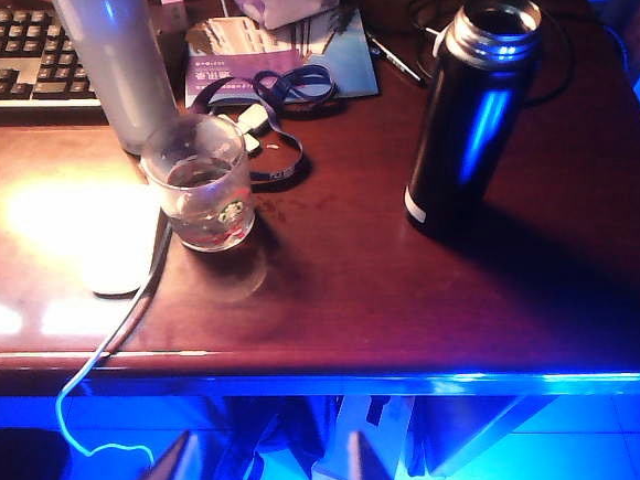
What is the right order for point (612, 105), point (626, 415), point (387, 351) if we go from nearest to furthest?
point (387, 351)
point (612, 105)
point (626, 415)

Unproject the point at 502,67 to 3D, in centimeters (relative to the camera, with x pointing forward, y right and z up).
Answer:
(30.0, 10.9, 10.3)

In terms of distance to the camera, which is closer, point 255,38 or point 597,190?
point 597,190

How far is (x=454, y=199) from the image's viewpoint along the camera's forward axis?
1.322 ft

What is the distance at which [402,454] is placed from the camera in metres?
1.198

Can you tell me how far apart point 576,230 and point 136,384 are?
40.2 centimetres

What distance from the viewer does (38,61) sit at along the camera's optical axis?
539 mm

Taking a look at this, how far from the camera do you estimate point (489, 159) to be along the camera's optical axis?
0.367m

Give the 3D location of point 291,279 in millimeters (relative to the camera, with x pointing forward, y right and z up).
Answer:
(427, -24, -34)

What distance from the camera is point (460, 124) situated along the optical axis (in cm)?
33.9

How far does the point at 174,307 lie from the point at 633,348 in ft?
1.205

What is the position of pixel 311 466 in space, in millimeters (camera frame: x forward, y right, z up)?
(1082, -18, -486)

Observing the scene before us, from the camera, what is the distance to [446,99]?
331 mm

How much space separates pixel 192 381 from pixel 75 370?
88 millimetres

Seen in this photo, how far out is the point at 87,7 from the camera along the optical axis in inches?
14.55

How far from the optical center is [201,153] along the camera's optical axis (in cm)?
39.8

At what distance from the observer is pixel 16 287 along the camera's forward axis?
42.3 cm

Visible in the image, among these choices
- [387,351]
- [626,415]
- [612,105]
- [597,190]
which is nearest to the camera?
[387,351]

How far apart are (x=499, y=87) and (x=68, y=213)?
1.250ft

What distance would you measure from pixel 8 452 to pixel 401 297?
0.527 metres

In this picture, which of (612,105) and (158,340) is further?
(612,105)

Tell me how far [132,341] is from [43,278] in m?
0.103
